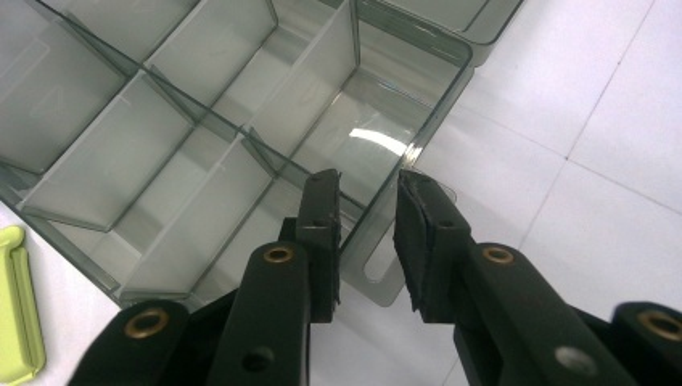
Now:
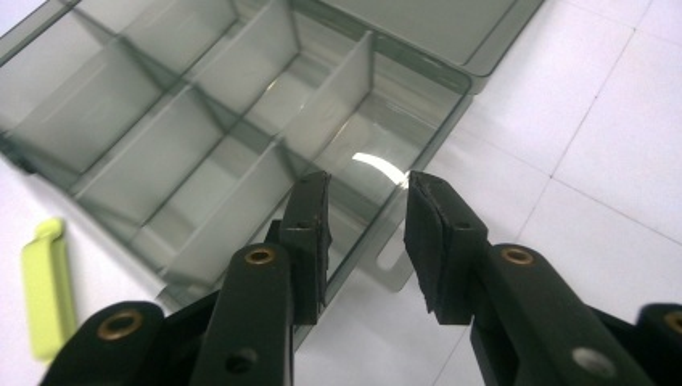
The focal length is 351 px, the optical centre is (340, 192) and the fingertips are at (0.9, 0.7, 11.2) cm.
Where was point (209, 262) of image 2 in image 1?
[179, 272]
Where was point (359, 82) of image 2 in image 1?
[343, 57]
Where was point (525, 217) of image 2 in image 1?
[537, 207]
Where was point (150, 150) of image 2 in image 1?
[105, 146]
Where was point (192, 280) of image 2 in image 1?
[162, 291]
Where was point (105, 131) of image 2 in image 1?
[63, 124]
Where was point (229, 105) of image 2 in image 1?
[191, 91]
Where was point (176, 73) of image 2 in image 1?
[132, 56]
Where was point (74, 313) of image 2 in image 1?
[40, 330]
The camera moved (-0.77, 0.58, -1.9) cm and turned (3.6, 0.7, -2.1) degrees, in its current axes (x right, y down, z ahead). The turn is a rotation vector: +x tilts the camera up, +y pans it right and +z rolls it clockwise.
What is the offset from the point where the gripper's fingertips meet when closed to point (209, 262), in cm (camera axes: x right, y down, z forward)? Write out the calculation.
In image 1: (179, 272)
Lens distortion: small
Corrected for the turn = (179, 272) rotated by (-3.6, -0.7, 2.1) degrees = (168, 290)
Parallax in x = 168 − 209 = -41 px
Pixels from centre = 168 − 340 = -172 px
Depth = (focal length × move right − pixels from centre × move ahead) ÷ parallax = (351 × (-0.77) − (-172) × (-1.9)) ÷ (-41) = (-270.27 − 326.8) ÷ (-41) = -597.07 ÷ (-41) = 14.6 cm
Right of the camera = (x − centre x) × depth ÷ focal length = (209 − 340) × 14.6 ÷ 351 = -5.4 cm
Down from the camera = (y − centre y) × depth ÷ focal length = (262 − 192) × 14.6 ÷ 351 = 2.9 cm
From the fingertips = (right, down, depth) − fingertips = (-5.4, 2.9, 14.6) − (0.9, 0.7, 11.2) = (-6.3, 2.2, 3.4) cm
Between the fingers? no
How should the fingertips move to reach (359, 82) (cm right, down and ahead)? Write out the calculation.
In image 1: (343, 57)
Lens distortion: small
Corrected for the turn = (343, 57) rotated by (-3.6, -0.7, 2.1) degrees = (343, 82)
Parallax in x = 343 − 359 = -16 px
Pixels from centre = 343 − 340 = 3 px
Depth = (focal length × move right − pixels from centre × move ahead) ÷ parallax = (351 × (-0.77) − 3 × (-1.9)) ÷ (-16) = (-270.27 − (-5.7)) ÷ (-16) = -264.57 ÷ (-16) = 16.5 cm
Right of the camera = (x − centre x) × depth ÷ focal length = (359 − 340) × 16.5 ÷ 351 = 0.9 cm
Down from the camera = (y − centre y) × depth ÷ focal length = (82 − 192) × 16.5 ÷ 351 = -5.2 cm
From the fingertips = (right, down, depth) − fingertips = (0.9, -5.2, 16.5) − (0.9, 0.7, 11.2) = (0.0, -5.9, 5.3) cm
Between the fingers? no
